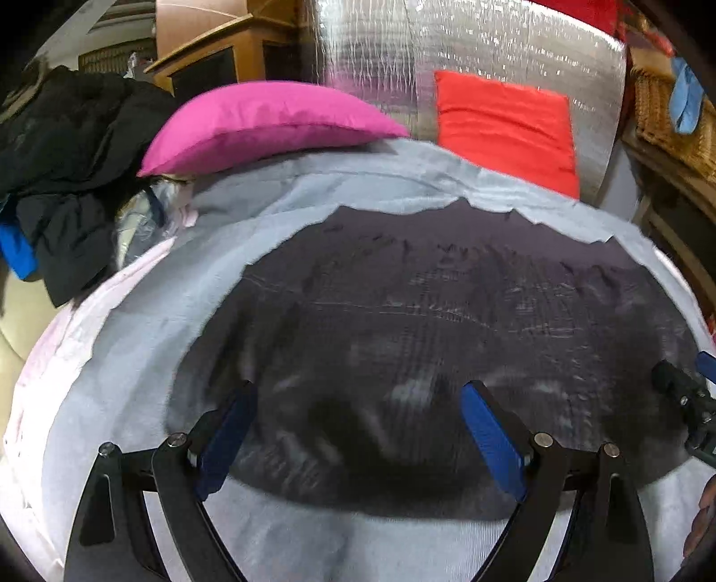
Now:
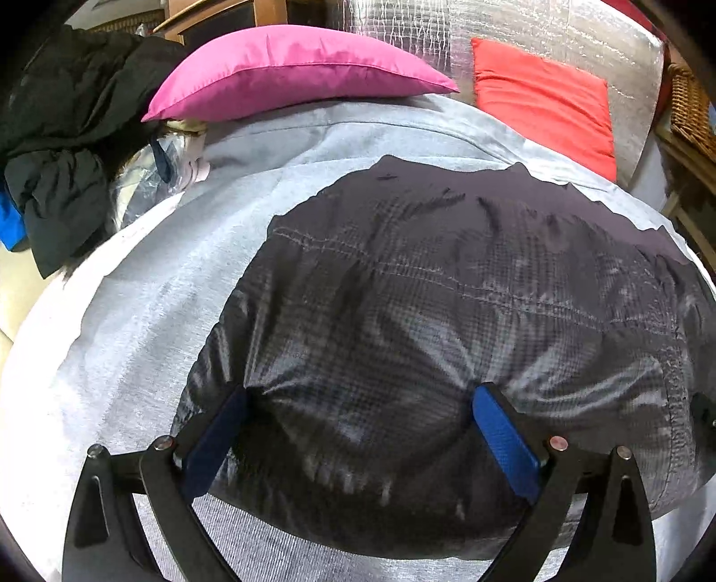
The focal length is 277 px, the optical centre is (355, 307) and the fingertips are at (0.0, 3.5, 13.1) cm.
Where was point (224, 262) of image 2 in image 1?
[210, 301]
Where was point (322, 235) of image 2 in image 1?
[280, 281]
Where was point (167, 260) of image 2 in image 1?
[164, 298]
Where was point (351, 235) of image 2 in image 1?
[302, 281]
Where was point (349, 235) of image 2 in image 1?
[300, 281]
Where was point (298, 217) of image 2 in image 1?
[262, 267]
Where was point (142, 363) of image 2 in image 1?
[149, 378]
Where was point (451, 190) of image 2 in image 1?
[385, 235]
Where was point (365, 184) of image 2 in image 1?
[316, 237]
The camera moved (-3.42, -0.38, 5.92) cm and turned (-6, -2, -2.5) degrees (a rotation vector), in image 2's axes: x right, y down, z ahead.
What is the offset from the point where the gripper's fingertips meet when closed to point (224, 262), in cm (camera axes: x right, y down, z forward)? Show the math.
Match in image 1: (210, 301)
Lens distortion: too large to triangulate
Depth: about 20.8 cm
Right of the camera: about -10.8 cm
Down from the camera: about -3.7 cm
Offset = (right, down, depth) - fingertips = (-10.8, -3.7, 20.8) - (0.0, 3.5, 13.1) = (-10.8, -7.2, 7.7) cm
Between the fingers? no
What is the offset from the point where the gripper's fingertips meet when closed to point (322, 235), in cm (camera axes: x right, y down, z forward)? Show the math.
Match in image 1: (280, 281)
Lens distortion: too large to triangulate
Depth: about 14.9 cm
Right of the camera = (x - centre x) * depth / focal length = (322 - 355) * 14.9 / 277 = -1.8 cm
Down from the camera = (y - centre y) * depth / focal length = (235 - 307) * 14.9 / 277 = -3.9 cm
Offset = (right, down, depth) - fingertips = (-1.8, -3.9, 14.9) - (0.0, 3.5, 13.1) = (-1.8, -7.4, 1.8) cm
Between the fingers? no
